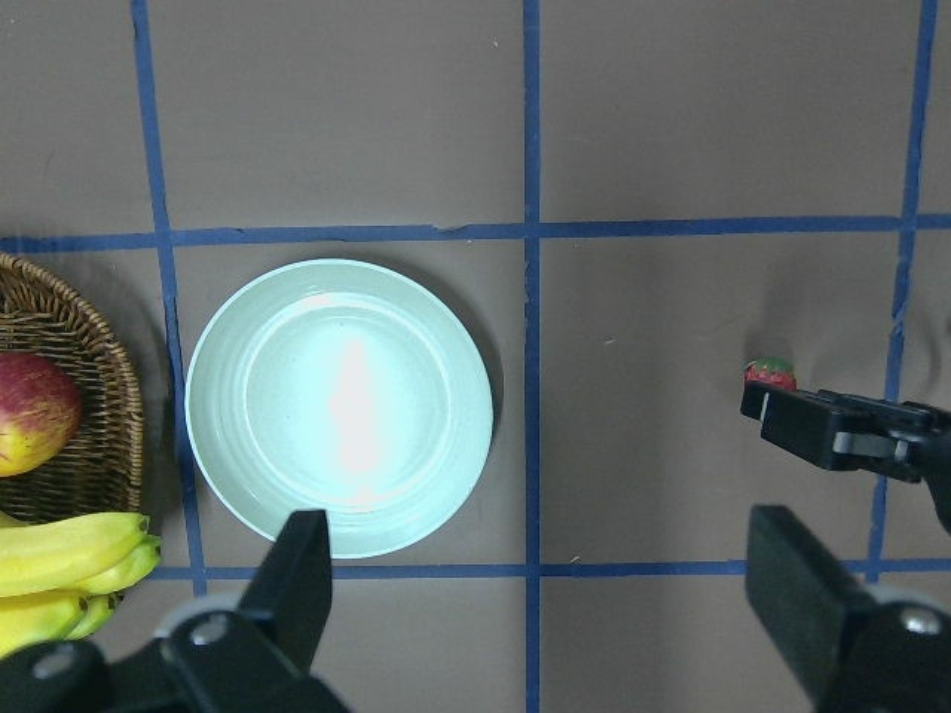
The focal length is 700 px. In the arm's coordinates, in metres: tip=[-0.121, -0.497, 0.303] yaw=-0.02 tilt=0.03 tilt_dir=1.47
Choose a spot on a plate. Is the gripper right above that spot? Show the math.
Plate: pixel (338, 397)
Spot straight below the gripper: (514, 333)
Gap right in the image: about -0.116 m
Gap up in the image: about -0.039 m
Image right, in the arm's axes = (cos(yaw), sin(yaw)) = (cos(-0.02), sin(-0.02)) = (1.000, -0.020)
Image up, in the arm's axes = (-sin(yaw), cos(yaw)) = (0.020, 1.000)
Move = gap right * image right + gap up * image up = -0.116 * (1.000, -0.020) + (-0.039) * (0.020, 1.000) = (-0.117, -0.037) m
Target = tip + move = (-0.121, -0.497) + (-0.117, -0.037) = (-0.238, -0.534) m
Distance to move = sqrt((-0.117)^2 + (-0.037)^2) = 0.123 m
Lined up (within 0.02 m)? 0.123 >= 0.02, so no
